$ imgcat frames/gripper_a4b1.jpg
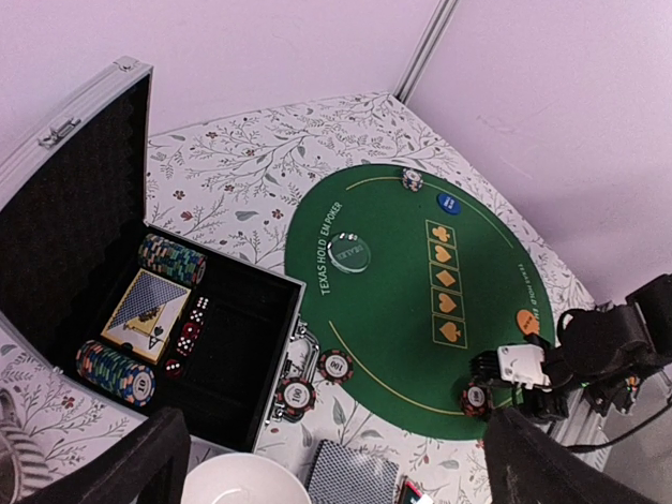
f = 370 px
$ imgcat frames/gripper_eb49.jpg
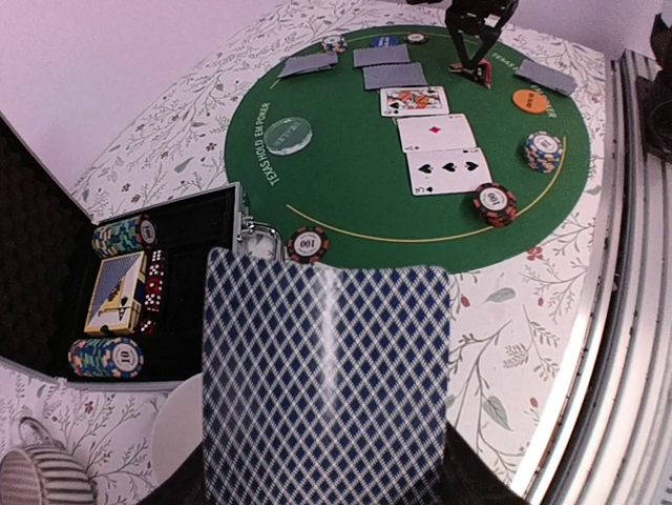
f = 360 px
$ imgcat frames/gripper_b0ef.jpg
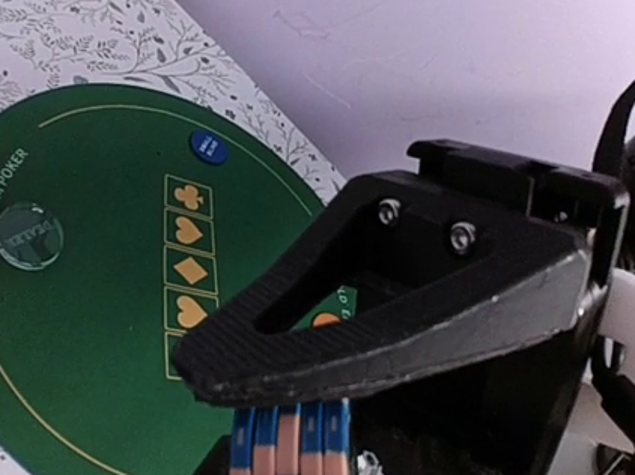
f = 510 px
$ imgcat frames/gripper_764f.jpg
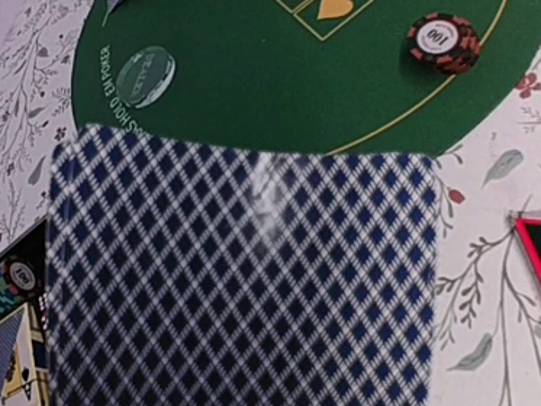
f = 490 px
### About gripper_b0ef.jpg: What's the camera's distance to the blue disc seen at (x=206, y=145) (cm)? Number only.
59.0

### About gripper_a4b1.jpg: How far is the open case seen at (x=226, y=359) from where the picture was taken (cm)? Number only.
36.1

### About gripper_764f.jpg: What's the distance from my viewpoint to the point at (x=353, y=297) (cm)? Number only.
7.2

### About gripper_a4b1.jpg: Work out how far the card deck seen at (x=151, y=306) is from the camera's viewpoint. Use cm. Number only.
34.2

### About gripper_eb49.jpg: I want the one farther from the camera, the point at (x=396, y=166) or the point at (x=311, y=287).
point at (x=396, y=166)

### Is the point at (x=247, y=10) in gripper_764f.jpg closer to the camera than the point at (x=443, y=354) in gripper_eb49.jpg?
No

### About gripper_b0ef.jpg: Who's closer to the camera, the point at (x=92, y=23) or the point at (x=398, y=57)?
point at (x=92, y=23)

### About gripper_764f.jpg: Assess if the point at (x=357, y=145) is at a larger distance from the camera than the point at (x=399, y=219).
Yes

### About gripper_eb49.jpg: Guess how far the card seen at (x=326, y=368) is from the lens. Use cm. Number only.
6.8

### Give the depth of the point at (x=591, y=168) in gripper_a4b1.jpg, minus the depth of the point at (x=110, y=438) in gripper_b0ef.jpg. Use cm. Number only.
27.2

